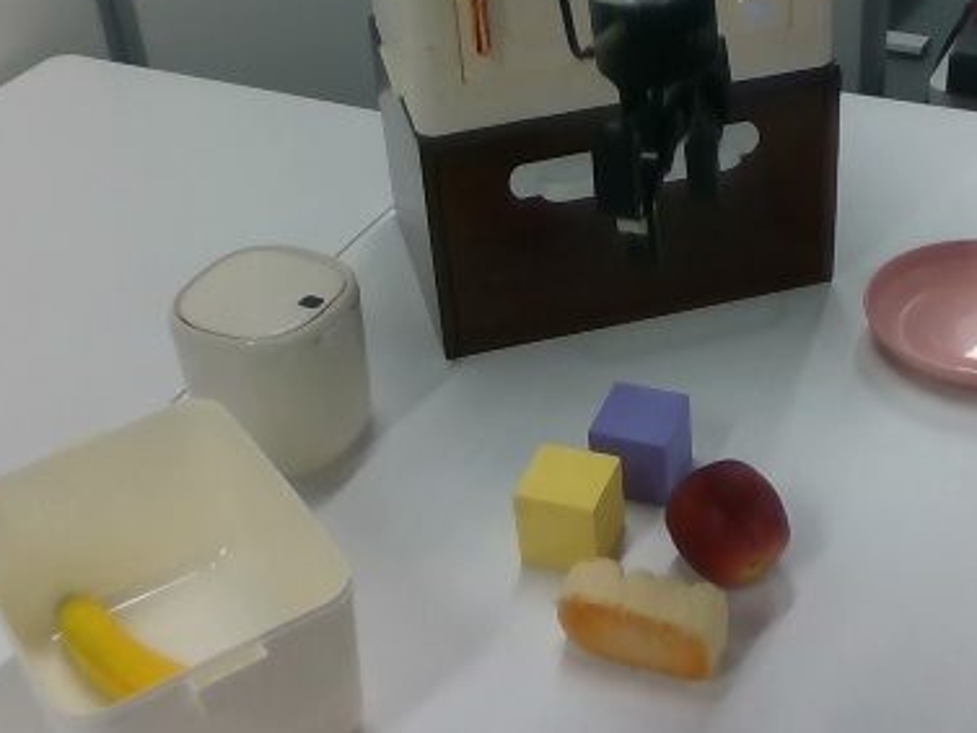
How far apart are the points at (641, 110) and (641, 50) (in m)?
0.037
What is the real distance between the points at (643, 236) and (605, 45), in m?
0.119
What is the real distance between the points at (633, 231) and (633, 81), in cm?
9.4
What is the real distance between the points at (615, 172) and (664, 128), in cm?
4.7
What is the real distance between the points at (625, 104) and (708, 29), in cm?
6.6
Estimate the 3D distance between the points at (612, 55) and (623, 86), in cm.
2.0
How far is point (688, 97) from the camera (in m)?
0.969
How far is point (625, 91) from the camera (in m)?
0.935
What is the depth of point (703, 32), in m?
0.921
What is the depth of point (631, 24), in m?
0.919
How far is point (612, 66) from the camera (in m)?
0.933
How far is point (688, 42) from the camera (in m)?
0.915
